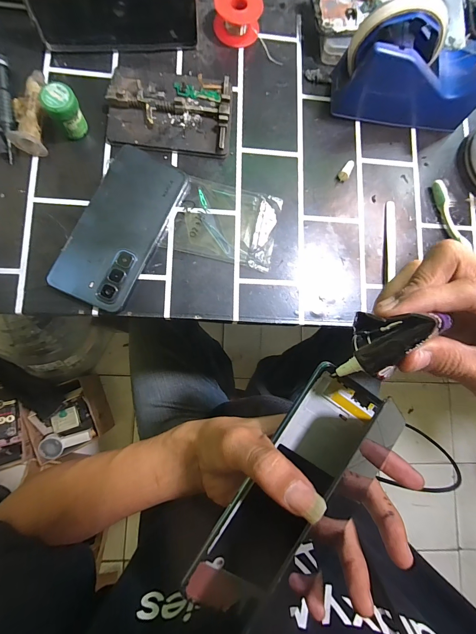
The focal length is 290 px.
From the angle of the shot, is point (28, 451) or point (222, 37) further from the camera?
point (28, 451)

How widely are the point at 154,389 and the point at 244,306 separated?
0.955ft

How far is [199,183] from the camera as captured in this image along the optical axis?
1.043 feet

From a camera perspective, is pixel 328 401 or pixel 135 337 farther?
pixel 135 337

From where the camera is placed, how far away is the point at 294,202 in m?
0.33

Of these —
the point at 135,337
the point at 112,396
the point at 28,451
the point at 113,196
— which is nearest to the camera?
the point at 113,196

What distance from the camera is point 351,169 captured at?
13.12 inches

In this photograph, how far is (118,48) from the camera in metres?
0.33

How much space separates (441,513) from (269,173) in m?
1.40

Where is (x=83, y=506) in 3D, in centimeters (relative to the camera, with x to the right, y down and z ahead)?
(-13.3, 16.3, 25.3)

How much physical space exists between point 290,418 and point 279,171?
27.4 centimetres

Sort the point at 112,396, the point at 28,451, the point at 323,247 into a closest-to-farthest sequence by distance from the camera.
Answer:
the point at 323,247
the point at 28,451
the point at 112,396

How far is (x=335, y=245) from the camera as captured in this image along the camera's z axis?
331mm

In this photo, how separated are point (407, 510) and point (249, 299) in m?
1.29

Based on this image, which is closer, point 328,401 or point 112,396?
point 328,401

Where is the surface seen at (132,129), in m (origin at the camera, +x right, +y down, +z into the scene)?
(-0.113, -0.199, 0.313)

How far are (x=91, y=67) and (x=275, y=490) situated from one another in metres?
0.45

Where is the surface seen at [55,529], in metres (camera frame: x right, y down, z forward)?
(-0.159, 0.185, 0.256)

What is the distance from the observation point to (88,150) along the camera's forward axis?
319mm

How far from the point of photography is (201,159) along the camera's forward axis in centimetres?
32.6

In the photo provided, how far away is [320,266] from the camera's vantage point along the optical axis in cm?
32.6

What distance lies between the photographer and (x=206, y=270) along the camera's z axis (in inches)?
12.20

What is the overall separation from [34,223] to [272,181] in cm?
25.2
